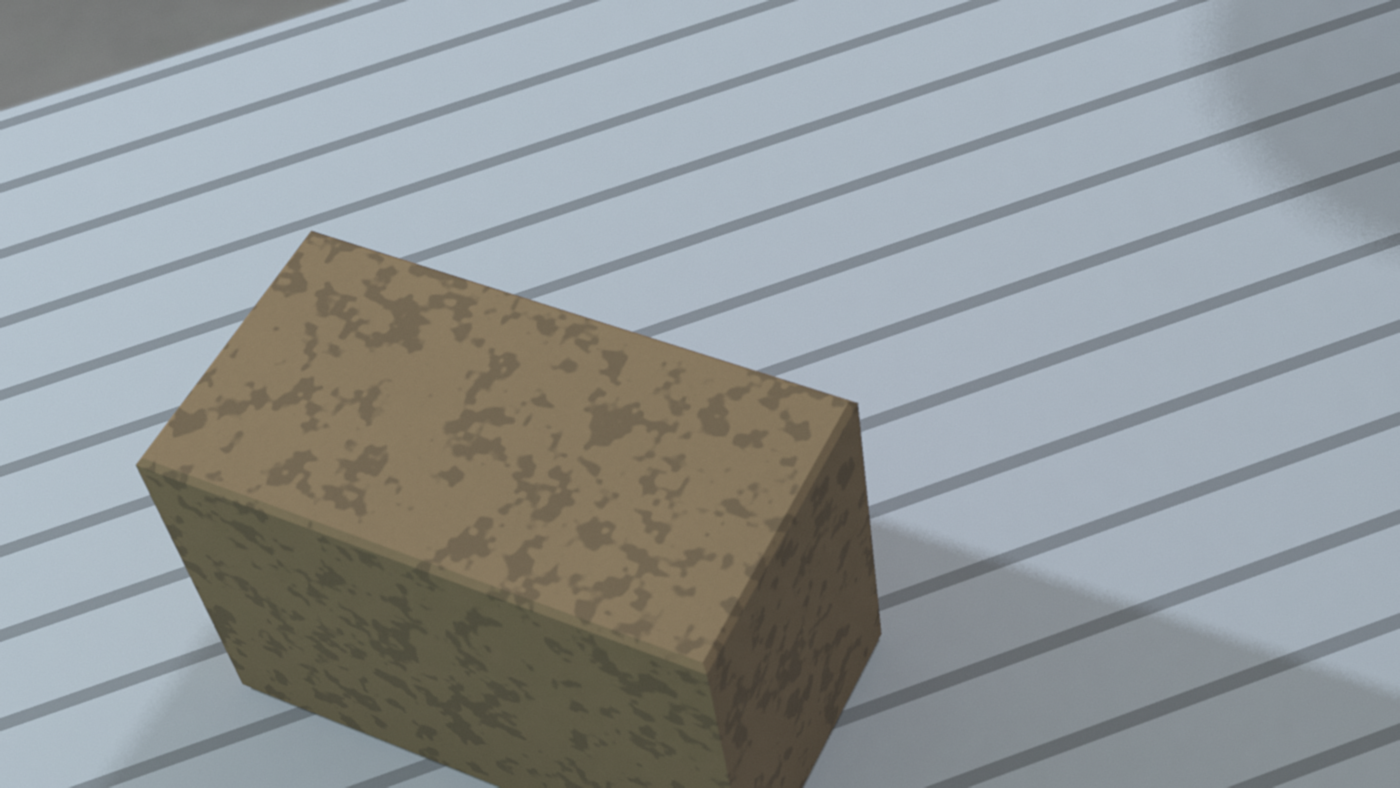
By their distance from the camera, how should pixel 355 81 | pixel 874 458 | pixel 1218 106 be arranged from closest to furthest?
pixel 874 458, pixel 1218 106, pixel 355 81

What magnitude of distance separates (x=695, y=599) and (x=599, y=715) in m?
0.02

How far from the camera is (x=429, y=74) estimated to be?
40.2 cm

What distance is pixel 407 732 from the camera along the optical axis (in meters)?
0.32

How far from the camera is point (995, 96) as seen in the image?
1.263 ft

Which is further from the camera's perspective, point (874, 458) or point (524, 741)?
point (874, 458)

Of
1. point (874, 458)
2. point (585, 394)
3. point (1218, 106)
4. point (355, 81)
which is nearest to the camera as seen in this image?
point (585, 394)

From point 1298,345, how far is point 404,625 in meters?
0.14

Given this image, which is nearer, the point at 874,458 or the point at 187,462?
the point at 187,462

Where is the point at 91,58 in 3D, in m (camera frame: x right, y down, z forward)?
(-0.379, -0.209, 1.538)

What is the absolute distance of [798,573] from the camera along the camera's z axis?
0.28 meters

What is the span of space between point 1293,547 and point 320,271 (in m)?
0.13

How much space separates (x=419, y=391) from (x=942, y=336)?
0.304 feet

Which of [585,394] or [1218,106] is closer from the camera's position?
[585,394]

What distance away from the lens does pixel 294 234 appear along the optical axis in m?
0.38

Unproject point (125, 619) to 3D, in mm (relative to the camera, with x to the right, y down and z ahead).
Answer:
(-79, 31, 342)

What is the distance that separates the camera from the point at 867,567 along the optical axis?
31.0 cm

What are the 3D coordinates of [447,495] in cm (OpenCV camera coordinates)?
(-2.9, 1.2, 28.4)

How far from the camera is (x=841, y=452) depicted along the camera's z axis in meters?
0.29

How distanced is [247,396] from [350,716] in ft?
0.16

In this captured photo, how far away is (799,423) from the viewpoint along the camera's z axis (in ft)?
0.93

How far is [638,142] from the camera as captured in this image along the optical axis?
1.271 ft

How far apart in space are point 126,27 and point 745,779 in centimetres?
134.4
